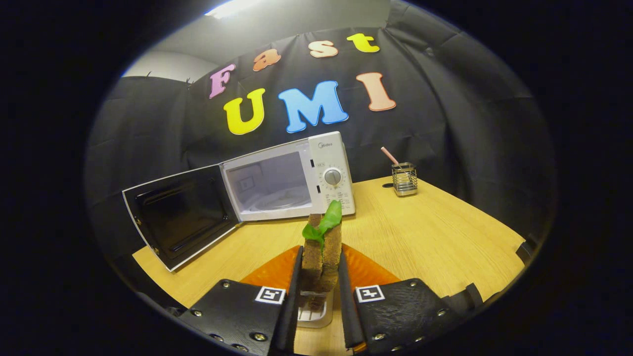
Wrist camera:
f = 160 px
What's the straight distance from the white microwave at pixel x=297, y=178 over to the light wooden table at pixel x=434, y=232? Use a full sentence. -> As the crow flies, the white microwave at pixel x=297, y=178 to the light wooden table at pixel x=434, y=232 is 423 millimetres.
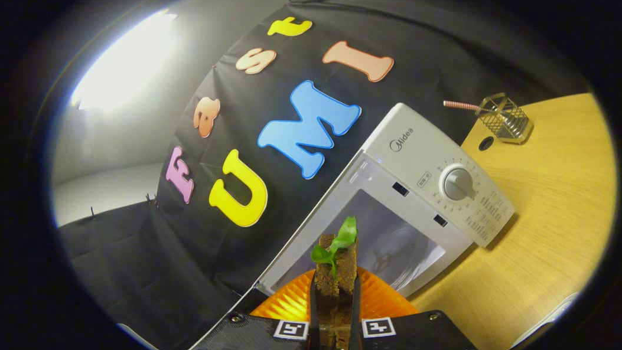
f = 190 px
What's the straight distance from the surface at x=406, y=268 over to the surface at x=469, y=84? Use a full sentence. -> As the crow flies, the surface at x=406, y=268 to the surface at x=469, y=84 is 709 millimetres.
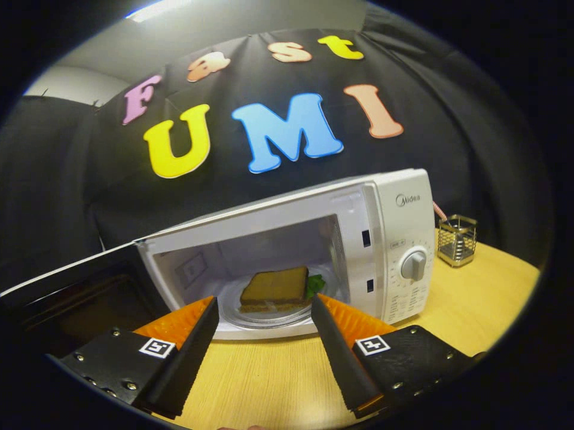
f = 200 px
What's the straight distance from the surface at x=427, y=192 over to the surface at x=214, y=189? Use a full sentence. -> As the crow flies, the surface at x=427, y=192 to the surface at x=214, y=189 is 625 millimetres.
